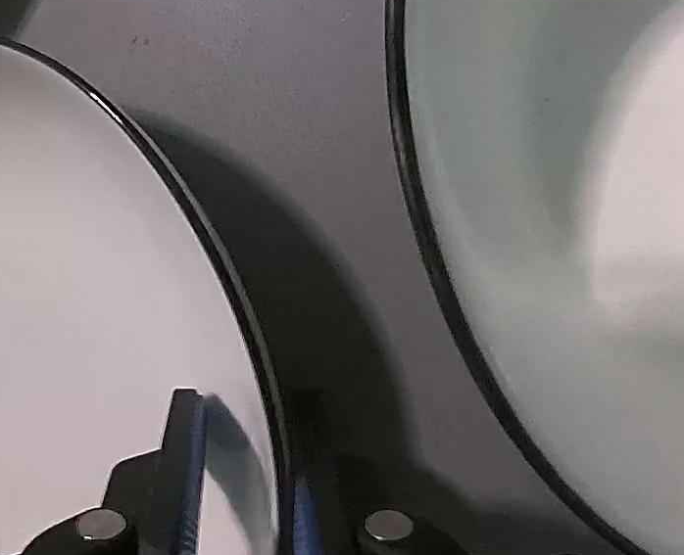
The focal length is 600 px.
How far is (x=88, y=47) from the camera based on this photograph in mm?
144

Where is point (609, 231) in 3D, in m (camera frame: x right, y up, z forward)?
(0.053, 0.009, 0.112)

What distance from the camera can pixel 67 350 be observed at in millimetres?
140

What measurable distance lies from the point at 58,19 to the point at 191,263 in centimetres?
9.1

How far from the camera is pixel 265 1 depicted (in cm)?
13.1

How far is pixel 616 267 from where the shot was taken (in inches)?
4.39

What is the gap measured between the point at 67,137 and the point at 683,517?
0.141 m

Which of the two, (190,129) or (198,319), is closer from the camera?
(198,319)

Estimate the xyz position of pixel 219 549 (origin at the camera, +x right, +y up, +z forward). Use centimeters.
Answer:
(-2.5, -6.0, 12.1)

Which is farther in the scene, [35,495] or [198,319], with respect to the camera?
[35,495]

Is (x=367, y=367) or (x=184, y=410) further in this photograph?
(x=367, y=367)

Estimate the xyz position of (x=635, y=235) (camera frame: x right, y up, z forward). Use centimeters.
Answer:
(5.9, 0.8, 11.1)

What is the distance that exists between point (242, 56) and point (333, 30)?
2.3 centimetres

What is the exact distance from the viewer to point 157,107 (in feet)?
0.464

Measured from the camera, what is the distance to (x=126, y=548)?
0.073 m

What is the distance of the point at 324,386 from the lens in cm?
14.2

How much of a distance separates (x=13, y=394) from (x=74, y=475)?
0.029m

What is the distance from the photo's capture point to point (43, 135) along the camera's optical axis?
0.113 metres

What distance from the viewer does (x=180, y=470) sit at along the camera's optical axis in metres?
0.091

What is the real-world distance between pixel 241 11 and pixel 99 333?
85 mm

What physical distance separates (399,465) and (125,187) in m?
0.089
